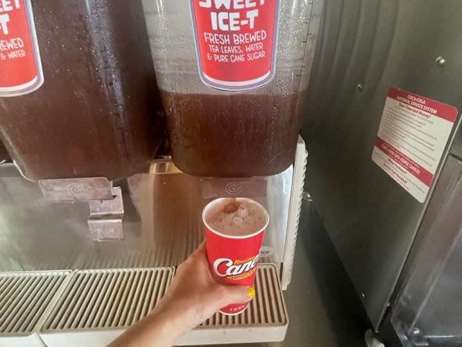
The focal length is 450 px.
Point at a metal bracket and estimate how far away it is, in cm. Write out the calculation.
Location: (76, 189)
Edge pixels: (41, 190), (110, 189)
Size in the image = sqrt((110 - 41)^2 + (190 - 189)^2) = 69 px
Real size: about 9.3 cm
Depth = focal length * real size / size in the image = 450 * 9.3 / 69 = 60.7 cm
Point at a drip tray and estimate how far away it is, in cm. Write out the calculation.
Location: (139, 294)
Edge pixels: (54, 308), (285, 312)
Size in the image = sqrt((285 - 54)^2 + (312 - 308)^2) = 231 px
Real size: about 36.3 cm
Depth = focal length * real size / size in the image = 450 * 36.3 / 231 = 70.7 cm
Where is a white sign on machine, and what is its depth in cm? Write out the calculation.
Location: (413, 139)
Edge pixels: (408, 190), (416, 94)
Size in the image = sqrt((416 - 408)^2 + (190 - 94)^2) = 96 px
Real size: about 13.1 cm
Depth = focal length * real size / size in the image = 450 * 13.1 / 96 = 61.4 cm
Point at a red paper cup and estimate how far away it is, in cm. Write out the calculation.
Location: (233, 254)
Edge pixels: (228, 197), (237, 313)
Size in the image = sqrt((237 - 228)^2 + (313 - 197)^2) = 116 px
Real size: about 16.3 cm
Depth = focal length * real size / size in the image = 450 * 16.3 / 116 = 63.2 cm
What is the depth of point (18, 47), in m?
0.491
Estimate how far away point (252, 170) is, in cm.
61.0
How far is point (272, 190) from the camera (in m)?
0.684
